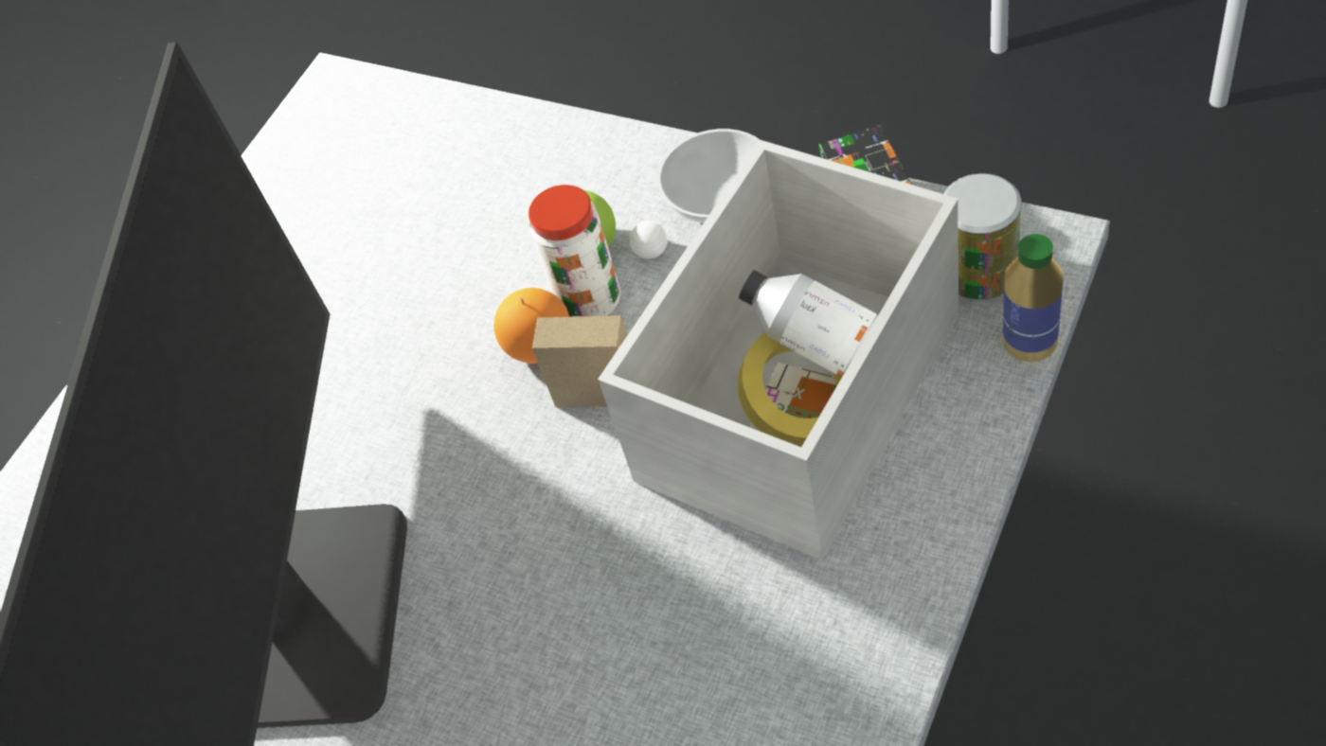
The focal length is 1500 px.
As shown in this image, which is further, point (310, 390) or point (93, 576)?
point (310, 390)

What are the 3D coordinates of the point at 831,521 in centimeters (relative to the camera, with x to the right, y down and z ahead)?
(14.8, 13.1, 132.2)

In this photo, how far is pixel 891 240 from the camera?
1.418 meters

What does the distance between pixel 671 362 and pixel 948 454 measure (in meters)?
0.270

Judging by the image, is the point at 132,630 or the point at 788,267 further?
the point at 788,267

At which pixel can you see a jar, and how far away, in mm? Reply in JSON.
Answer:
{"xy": [574, 251], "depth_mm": 1443}

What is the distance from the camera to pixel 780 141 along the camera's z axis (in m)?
2.568

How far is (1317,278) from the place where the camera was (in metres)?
2.228

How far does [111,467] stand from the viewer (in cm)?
104.8

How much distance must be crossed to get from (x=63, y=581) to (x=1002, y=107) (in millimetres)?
1920

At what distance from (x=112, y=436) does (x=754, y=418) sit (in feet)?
1.829

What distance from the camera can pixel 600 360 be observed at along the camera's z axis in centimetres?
141.1

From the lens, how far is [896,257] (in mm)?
1434

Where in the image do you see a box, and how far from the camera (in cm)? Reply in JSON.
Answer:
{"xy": [577, 356], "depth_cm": 140.9}

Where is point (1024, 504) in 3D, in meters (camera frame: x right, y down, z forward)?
(0.505, 0.183, 2.093)

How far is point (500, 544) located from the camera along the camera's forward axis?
140.4 cm

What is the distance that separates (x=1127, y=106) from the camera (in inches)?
97.86

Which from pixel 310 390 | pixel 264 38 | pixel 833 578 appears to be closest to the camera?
pixel 833 578

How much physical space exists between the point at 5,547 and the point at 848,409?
860mm
